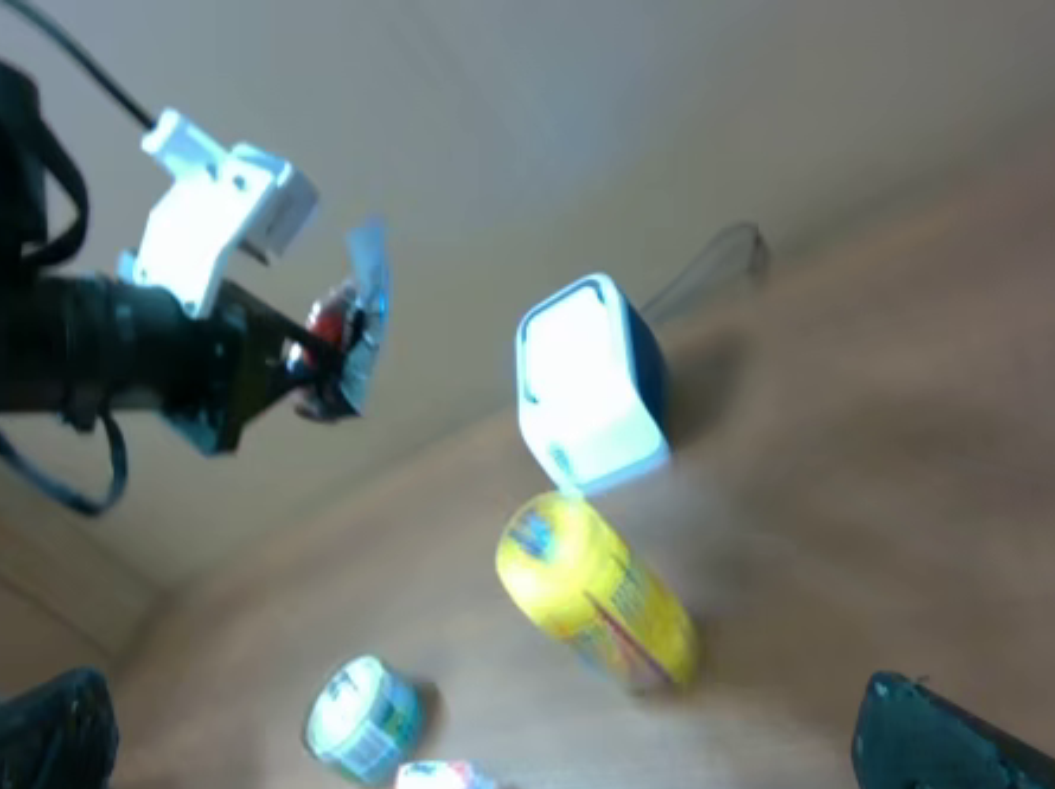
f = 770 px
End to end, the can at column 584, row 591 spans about 11 cm.
